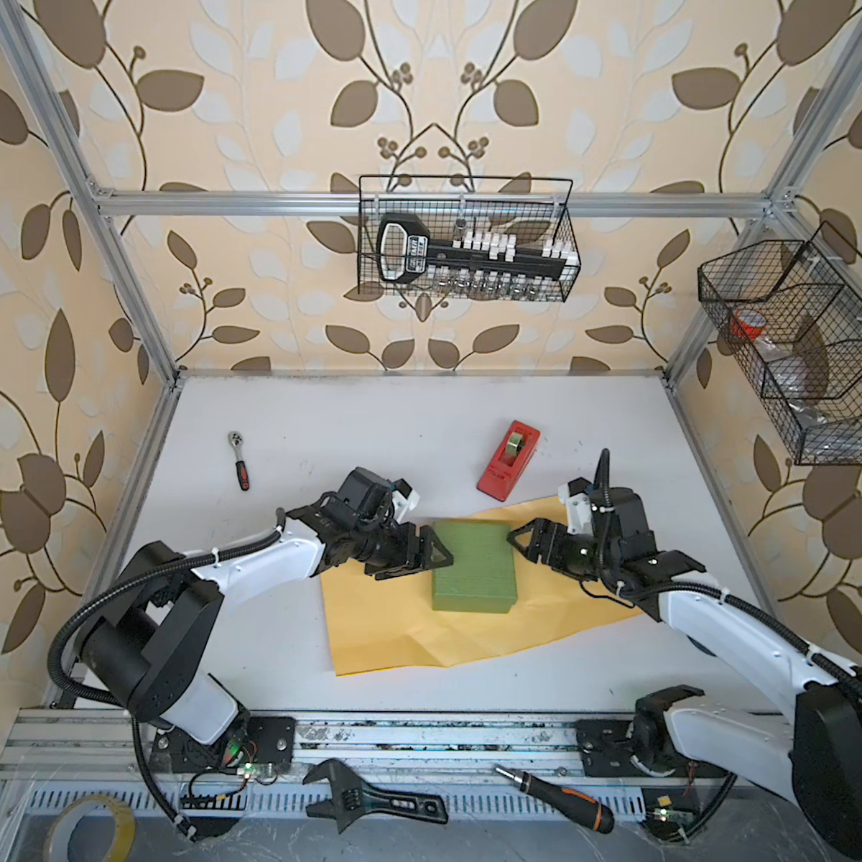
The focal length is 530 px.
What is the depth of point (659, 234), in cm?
99.1
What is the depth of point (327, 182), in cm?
91.7
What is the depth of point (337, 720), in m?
0.784
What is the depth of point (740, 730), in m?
0.546
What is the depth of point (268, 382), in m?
1.217
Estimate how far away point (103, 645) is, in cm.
46.1
